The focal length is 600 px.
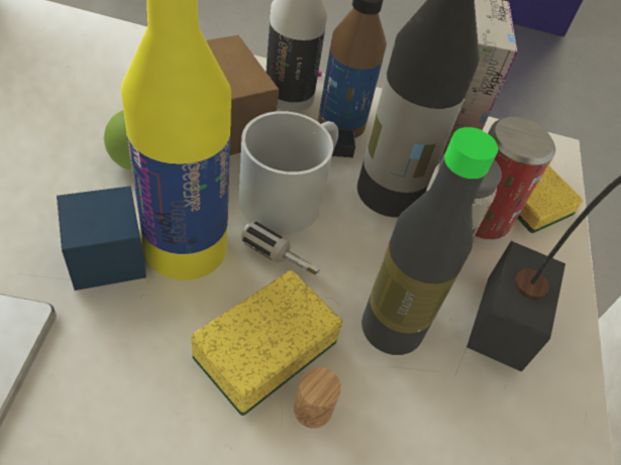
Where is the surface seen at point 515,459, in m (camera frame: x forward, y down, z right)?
(0.488, 0.188, 0.169)

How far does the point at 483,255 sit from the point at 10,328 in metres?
0.439

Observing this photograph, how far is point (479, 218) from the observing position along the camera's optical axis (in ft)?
1.792

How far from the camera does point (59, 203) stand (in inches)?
20.55

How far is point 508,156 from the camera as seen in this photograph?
1.788ft

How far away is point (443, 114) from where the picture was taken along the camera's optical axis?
0.531 meters

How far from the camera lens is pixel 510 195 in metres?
0.575

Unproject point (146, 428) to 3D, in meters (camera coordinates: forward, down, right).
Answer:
(0.473, 0.150, -0.124)

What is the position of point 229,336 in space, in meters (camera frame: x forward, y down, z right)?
(0.487, 0.083, -0.064)

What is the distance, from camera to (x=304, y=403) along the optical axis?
460mm

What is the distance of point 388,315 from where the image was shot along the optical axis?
0.495 meters

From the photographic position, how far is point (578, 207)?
66.2cm

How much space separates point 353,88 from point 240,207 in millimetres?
178

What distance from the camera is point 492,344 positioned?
20.77 inches
